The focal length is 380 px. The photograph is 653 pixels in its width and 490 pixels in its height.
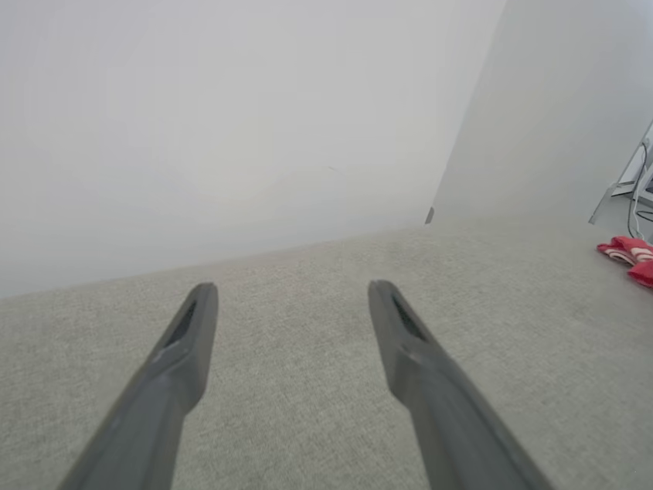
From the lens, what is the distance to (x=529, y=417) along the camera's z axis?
20.3cm

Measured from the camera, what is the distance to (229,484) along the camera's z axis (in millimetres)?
149

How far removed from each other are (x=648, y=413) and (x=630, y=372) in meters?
0.033

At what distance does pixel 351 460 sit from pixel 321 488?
0.018 m

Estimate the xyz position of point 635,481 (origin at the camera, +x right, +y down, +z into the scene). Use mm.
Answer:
(144, 111, 184)

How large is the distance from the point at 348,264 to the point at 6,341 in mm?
227

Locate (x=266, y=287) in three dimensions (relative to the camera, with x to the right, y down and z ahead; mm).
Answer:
(-43, 29, 261)

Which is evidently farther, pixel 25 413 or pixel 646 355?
pixel 646 355

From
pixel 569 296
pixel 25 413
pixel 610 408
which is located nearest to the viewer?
pixel 25 413

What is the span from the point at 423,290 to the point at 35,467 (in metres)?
0.246

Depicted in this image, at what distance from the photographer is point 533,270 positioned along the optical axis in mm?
347

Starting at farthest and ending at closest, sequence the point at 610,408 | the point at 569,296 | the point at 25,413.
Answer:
the point at 569,296 > the point at 610,408 > the point at 25,413

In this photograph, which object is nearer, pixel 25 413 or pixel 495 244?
pixel 25 413

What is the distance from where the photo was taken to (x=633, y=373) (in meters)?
0.248

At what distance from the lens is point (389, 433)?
180mm

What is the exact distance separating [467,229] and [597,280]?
0.392 feet

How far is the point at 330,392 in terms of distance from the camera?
0.194 m

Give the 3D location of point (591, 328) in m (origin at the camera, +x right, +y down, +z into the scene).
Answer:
(0.187, 0.059, 0.283)

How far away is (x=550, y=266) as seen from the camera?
360 mm

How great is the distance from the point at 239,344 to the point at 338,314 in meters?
0.066

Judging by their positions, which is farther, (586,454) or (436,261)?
(436,261)

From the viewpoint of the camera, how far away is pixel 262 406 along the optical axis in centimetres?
18.1

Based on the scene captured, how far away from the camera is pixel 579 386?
0.230 metres
